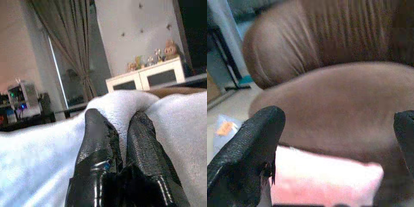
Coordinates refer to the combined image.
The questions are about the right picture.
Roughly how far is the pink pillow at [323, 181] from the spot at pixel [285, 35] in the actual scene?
Roughly 636 millimetres.
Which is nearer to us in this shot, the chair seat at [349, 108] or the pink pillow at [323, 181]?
The pink pillow.
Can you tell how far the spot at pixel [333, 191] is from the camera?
Roughly 333 millimetres.
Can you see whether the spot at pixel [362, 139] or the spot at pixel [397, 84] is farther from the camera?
The spot at pixel [397, 84].
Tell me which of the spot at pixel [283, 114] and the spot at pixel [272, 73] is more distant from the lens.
The spot at pixel [272, 73].
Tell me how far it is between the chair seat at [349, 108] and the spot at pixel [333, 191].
Roughly 201 millimetres.
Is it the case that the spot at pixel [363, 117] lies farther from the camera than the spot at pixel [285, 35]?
Nope.
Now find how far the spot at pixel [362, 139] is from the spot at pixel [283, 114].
Roughly 321 millimetres.
